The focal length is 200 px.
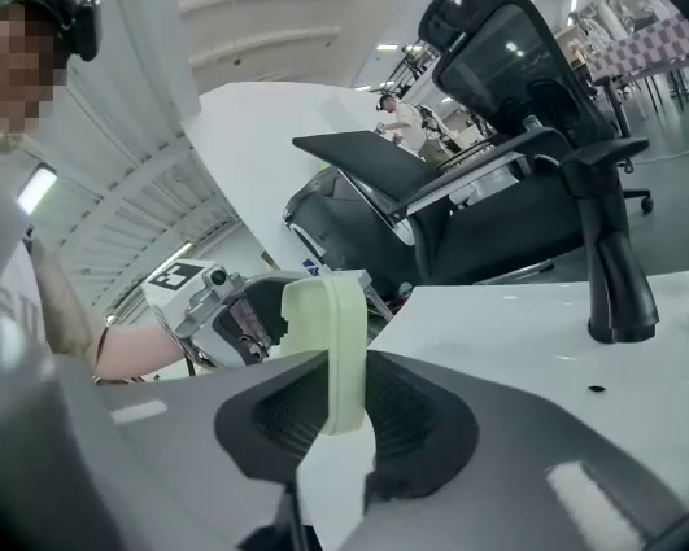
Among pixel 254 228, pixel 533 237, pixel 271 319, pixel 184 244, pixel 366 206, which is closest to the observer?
pixel 271 319

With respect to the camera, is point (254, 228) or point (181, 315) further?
point (254, 228)

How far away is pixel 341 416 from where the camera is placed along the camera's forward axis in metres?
0.103

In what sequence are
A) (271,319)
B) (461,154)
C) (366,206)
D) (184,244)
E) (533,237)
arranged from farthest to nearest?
(184,244) → (366,206) → (461,154) → (533,237) → (271,319)

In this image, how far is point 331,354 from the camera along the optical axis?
0.325 ft

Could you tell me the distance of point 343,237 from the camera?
3.895 feet

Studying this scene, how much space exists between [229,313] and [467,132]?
3851 mm

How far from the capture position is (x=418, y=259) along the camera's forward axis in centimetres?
48.0

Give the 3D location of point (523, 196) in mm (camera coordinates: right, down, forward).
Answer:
(545, -228, 434)

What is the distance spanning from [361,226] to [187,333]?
3.674ft

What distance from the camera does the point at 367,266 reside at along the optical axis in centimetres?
120.9

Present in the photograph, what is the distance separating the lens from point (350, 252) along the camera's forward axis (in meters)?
1.210

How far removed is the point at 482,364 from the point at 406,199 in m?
0.314

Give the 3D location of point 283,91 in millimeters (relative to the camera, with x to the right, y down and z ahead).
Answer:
(-931, -2656, 2082)

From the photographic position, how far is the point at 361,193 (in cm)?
118.5

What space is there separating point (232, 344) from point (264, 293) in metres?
0.071

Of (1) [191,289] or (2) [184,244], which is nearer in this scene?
(1) [191,289]

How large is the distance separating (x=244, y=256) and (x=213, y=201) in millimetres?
1488

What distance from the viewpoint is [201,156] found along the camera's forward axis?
120.4 centimetres

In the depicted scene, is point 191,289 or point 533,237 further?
point 533,237

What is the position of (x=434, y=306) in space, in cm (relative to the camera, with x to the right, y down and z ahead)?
(16.1, 5.9, 33.6)

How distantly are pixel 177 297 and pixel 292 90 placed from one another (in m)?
3.528

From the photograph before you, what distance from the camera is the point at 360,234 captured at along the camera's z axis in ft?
3.887
